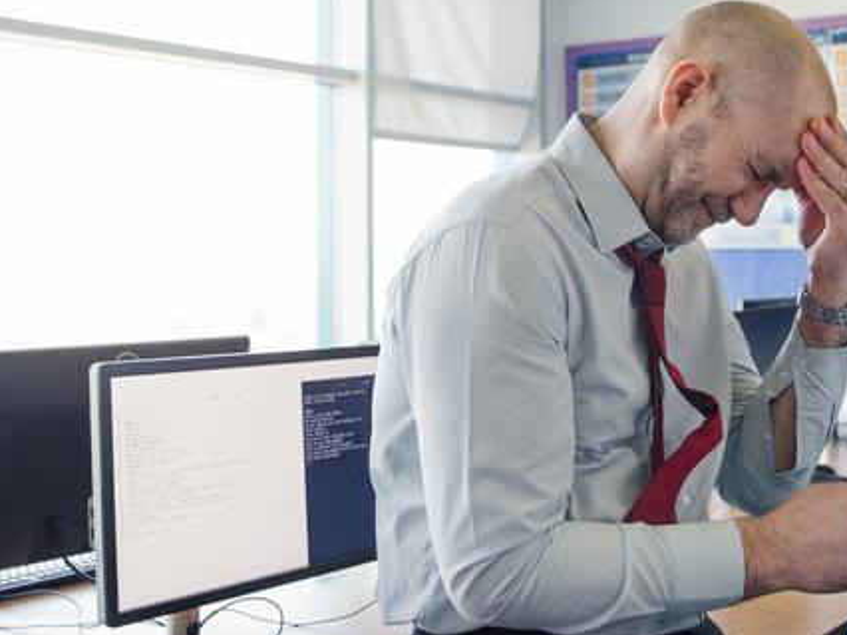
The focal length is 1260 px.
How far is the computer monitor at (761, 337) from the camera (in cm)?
328.7
